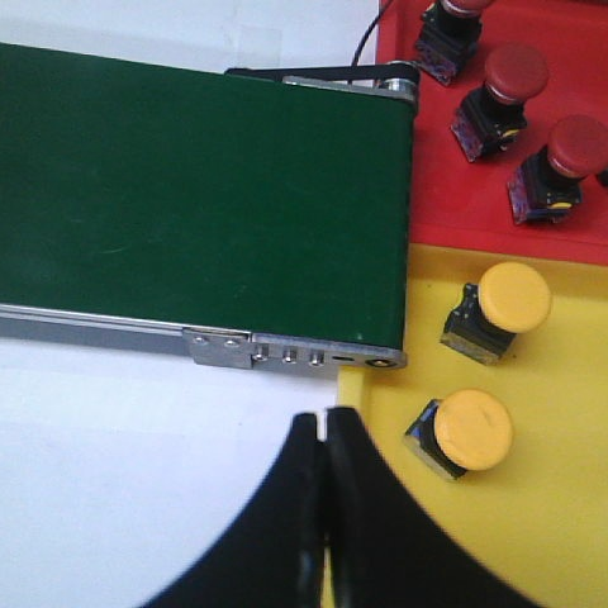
<question>I need the approach-axis distance from the fingertips to the yellow tray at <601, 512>. Use a full sentence.</question>
<answer>Along the tool axis, the yellow tray sits beyond the tool tip by 19.5 centimeters.</answer>
<question>I need the approach-axis distance from the fingertips to the yellow button at <471, 423>. Use a full sentence.</question>
<answer>Along the tool axis, the yellow button at <471, 423> sits beyond the tool tip by 15.8 centimeters.</answer>
<question>how far is the yellow tray off the gripper centerline, left or right? Use a full sentence.</question>
<answer>The lateral offset of the yellow tray from the gripper fingertips is 15.6 centimeters to the right.</answer>
